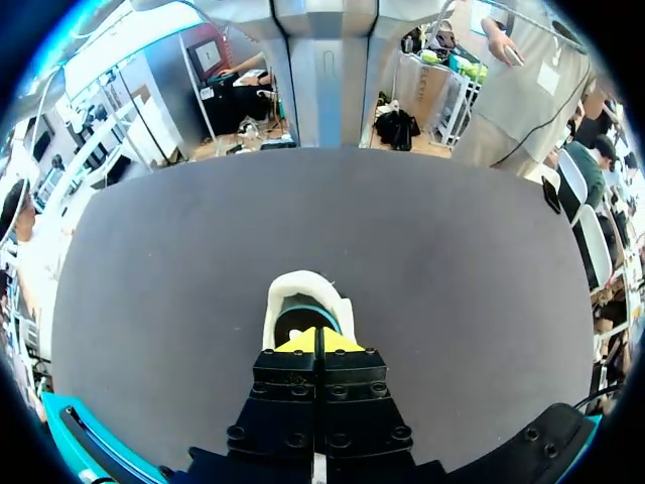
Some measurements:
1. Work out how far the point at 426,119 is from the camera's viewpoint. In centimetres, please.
155.3 centimetres
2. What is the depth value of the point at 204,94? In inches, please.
51.2 inches
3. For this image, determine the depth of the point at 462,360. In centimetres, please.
20.8 centimetres
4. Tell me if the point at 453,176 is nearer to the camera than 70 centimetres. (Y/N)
Y
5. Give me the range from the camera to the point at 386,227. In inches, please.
12.0 inches
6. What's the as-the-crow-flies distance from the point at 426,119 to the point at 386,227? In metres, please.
1.930 metres
